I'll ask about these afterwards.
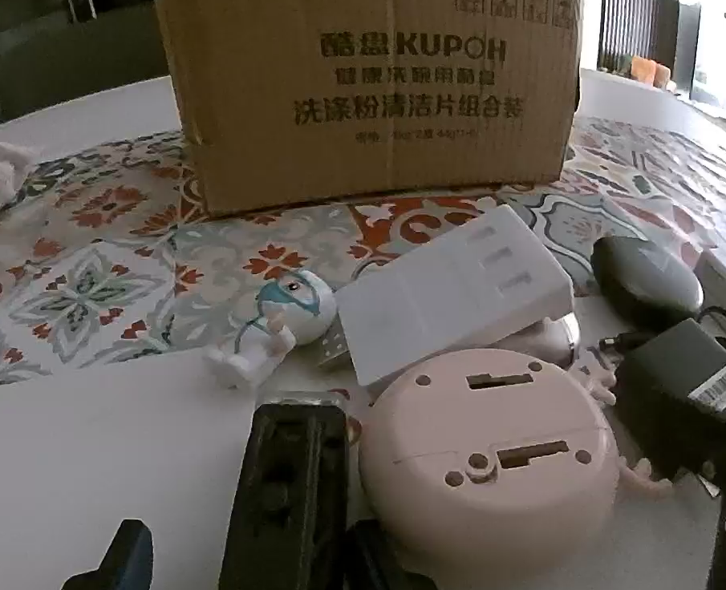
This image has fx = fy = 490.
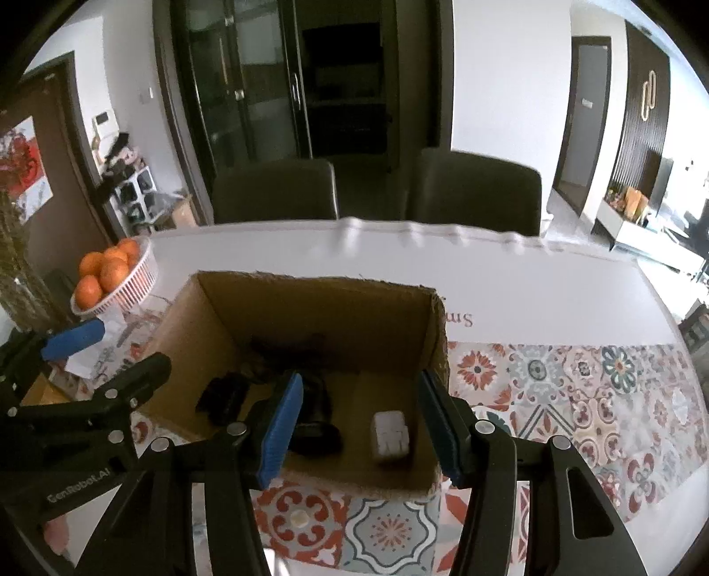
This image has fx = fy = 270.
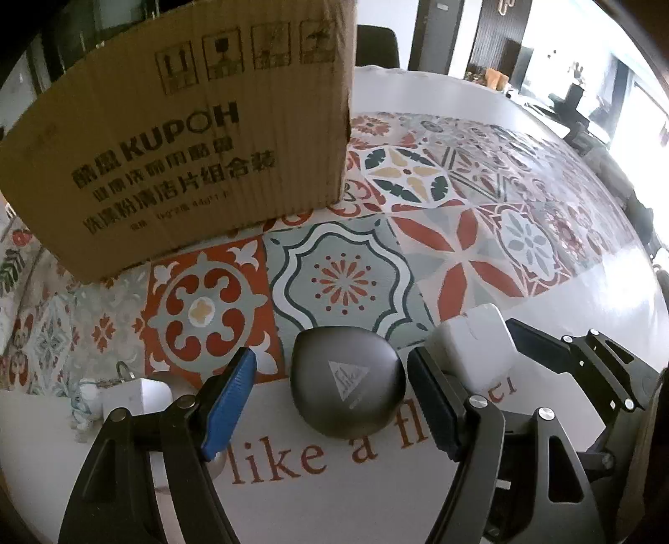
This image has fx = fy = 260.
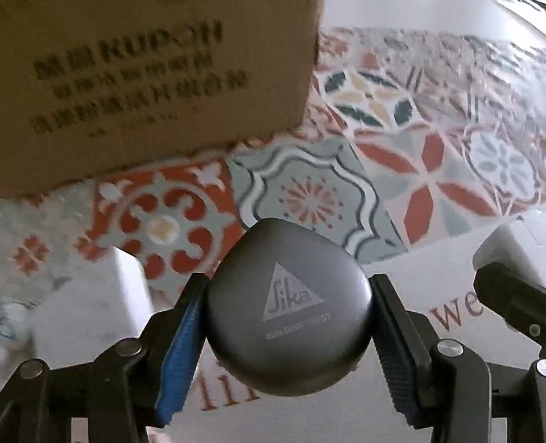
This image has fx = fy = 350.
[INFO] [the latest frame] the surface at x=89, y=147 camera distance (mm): 193
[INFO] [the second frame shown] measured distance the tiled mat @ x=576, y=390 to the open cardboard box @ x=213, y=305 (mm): 468
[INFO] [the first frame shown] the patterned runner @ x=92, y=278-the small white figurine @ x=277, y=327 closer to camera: small white figurine
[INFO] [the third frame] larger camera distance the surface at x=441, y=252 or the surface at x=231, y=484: surface at x=441, y=252
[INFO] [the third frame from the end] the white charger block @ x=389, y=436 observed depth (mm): 217
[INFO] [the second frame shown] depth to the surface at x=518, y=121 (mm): 908
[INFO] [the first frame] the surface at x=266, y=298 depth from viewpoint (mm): 166
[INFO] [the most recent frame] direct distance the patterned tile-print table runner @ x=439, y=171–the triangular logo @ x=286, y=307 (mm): 199
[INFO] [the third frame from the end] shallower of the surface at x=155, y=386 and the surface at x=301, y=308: surface at x=155, y=386
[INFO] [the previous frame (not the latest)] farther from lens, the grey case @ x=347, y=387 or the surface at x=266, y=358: surface at x=266, y=358
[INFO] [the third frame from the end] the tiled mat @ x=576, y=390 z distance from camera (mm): 272
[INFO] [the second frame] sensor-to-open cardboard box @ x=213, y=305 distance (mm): 264
